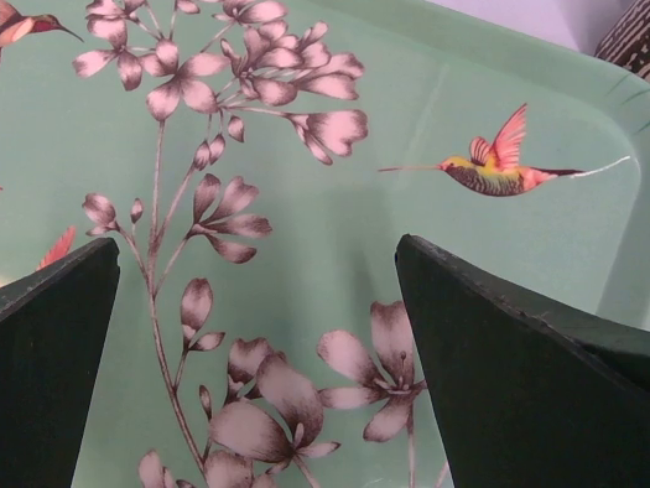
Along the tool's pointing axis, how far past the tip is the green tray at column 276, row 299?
Estimated 1.0 centimeters.

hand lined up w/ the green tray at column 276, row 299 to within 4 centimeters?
No.

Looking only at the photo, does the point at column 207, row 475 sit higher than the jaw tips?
No.

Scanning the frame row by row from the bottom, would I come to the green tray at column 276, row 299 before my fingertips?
Yes.

